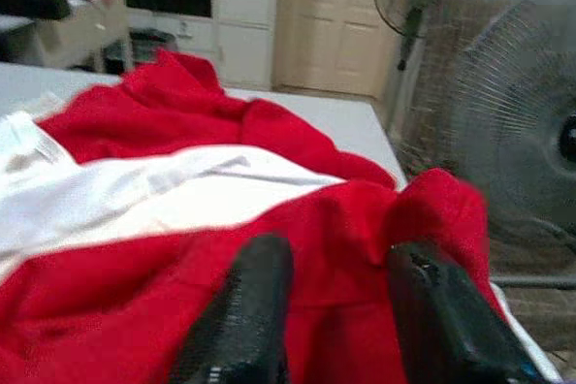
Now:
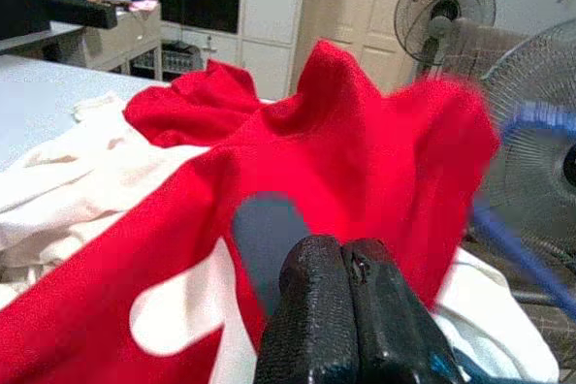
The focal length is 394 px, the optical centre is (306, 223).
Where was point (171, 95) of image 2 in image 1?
[113, 94]
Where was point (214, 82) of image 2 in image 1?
[165, 76]
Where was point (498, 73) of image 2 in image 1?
[484, 43]
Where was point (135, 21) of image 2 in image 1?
[95, 11]
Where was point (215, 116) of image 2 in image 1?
[154, 119]
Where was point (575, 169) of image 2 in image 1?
[571, 143]
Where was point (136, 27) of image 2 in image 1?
[97, 17]
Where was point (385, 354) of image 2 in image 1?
on the gripper
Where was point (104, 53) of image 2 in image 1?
[63, 47]
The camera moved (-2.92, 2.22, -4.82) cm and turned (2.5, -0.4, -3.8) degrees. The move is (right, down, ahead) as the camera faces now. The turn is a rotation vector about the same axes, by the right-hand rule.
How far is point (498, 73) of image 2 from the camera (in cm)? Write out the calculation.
Same point in image 1: (484, 43)
Lens distortion: small
Corrected for the turn = (484, 43) rotated by (-2.5, 0.4, 3.8) degrees = (495, 75)
Shift in x = 495 − 498 = -3 px, too small to triangulate
Estimated depth ≈ 68.7 cm
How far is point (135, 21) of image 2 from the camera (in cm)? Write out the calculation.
Same point in image 1: (95, 11)
Lens distortion: small
Corrected for the turn = (95, 11) rotated by (-2.5, 0.4, 3.8) degrees = (117, 20)
Shift in x = 117 − 135 = -18 px
Pixels from centre = 117 − 306 = -189 px
Depth = (focal length × move right − pixels from centre × move ahead) / shift = (394 × (-2.92) − (-189) × (-4.82)) / (-18) = (-1150.48 − 910.98) / (-18) = -2061.46 / (-18) = 114.5 cm
